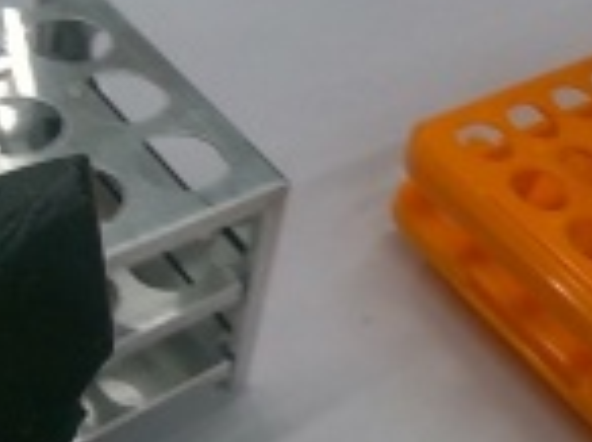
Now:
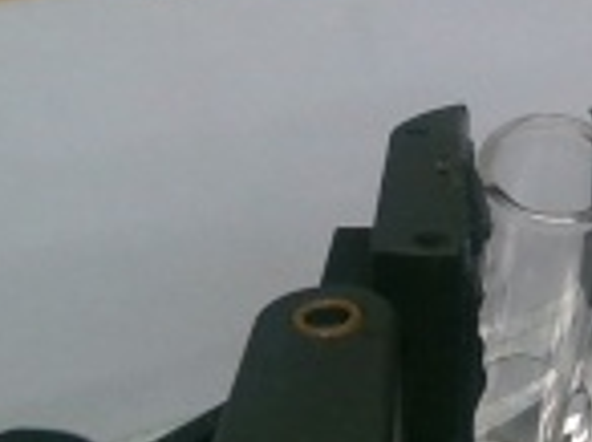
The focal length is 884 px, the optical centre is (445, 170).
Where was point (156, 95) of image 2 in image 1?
out of view
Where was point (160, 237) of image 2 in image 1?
out of view
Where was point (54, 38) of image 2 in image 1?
out of view
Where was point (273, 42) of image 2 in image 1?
out of view
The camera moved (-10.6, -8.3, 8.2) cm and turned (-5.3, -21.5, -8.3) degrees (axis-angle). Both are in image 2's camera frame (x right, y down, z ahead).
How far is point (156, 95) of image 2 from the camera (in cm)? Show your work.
In image 1: out of view, so can't triangulate
Depth ≈ 24.8 cm
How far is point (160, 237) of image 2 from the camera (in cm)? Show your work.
In image 1: out of view, so can't triangulate
Depth ≈ 22.0 cm
